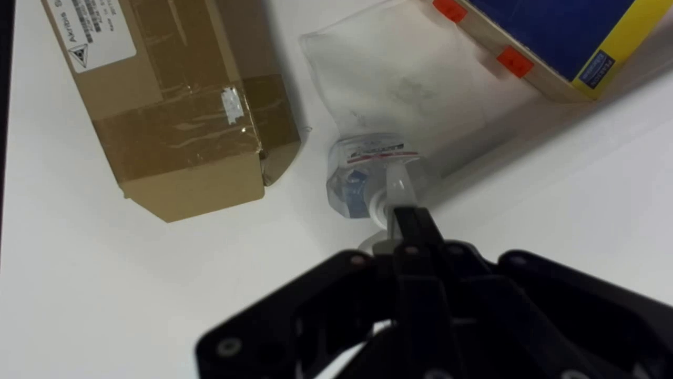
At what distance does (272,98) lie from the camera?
0.945ft

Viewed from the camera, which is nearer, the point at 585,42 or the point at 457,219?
the point at 457,219

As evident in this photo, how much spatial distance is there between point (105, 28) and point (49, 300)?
0.274m

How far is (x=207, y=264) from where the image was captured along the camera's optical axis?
37.0 cm

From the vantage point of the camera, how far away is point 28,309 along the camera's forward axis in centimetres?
38.0

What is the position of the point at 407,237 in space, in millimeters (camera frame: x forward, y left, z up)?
(139, -25, -17)

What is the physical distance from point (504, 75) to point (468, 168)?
8.9 cm

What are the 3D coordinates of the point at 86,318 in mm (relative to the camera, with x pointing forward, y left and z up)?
(383, 251, -126)

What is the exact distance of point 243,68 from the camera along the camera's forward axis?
0.890 feet

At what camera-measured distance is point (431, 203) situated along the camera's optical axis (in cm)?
23.3

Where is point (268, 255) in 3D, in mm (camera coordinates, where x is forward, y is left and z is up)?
(368, 67, -61)

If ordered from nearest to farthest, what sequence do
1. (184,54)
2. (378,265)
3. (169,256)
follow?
(378,265), (184,54), (169,256)

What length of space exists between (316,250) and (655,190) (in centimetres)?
31.7

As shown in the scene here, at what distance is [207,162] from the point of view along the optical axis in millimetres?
286

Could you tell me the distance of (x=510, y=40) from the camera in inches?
11.37

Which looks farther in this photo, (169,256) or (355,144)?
(169,256)

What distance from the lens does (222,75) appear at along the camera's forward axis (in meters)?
0.268

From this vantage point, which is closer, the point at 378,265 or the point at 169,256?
the point at 378,265

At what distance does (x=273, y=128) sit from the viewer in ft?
0.945

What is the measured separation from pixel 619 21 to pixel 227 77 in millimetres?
287

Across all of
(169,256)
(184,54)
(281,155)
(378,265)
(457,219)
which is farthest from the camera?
(169,256)

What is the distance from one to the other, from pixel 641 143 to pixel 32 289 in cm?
58.4

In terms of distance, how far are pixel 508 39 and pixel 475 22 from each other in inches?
1.11
